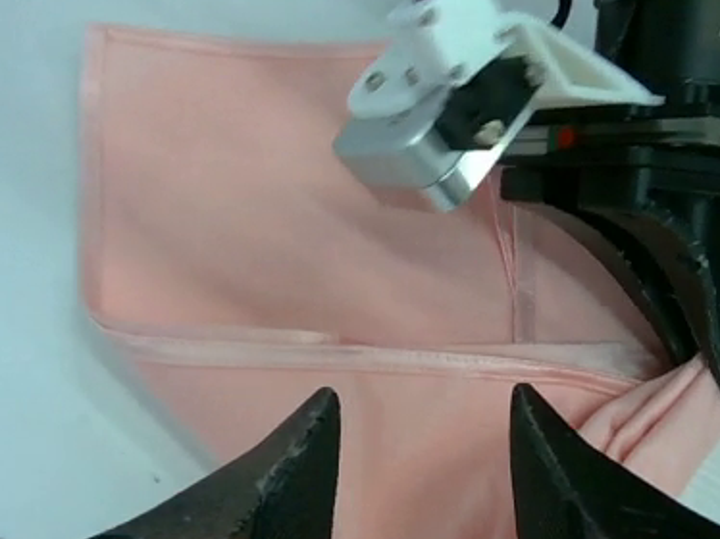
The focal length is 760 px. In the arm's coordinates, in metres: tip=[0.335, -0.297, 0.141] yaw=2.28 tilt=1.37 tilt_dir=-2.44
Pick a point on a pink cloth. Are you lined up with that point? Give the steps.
Pink cloth: at (251, 278)
Spot straight below the gripper: (412, 537)
Offset right in the picture: about -0.065 m
Offset up in the picture: about 0.099 m
Picture right, in the arm's axes = (cos(yaw), sin(yaw)) = (cos(2.28), sin(2.28)) = (-0.651, 0.759)
Picture up, in the arm's axes = (-sin(yaw), cos(yaw)) = (-0.759, -0.651)
Move = offset right * picture right + offset up * picture up = -0.065 * (-0.651, 0.759) + 0.099 * (-0.759, -0.651) = (-0.033, -0.114) m
Target = tip + move = (0.335, -0.297) + (-0.033, -0.114) = (0.302, -0.411) m
Length of the move = sqrt((-0.033)^2 + (-0.114)^2) = 0.119 m
Lined up (within 0.02 m)? 0.119 >= 0.02, so no
